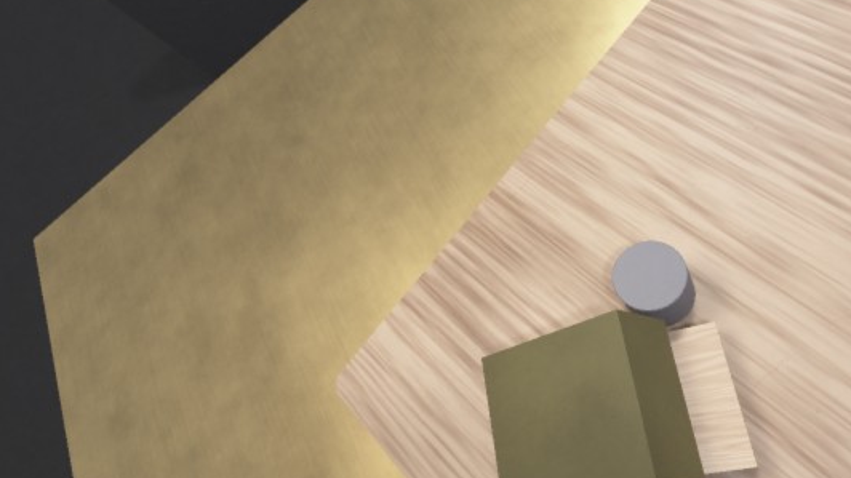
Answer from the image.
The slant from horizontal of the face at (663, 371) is 69°.
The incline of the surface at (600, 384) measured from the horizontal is 21°.
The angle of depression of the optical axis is 56°.
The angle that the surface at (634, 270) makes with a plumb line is 90°.
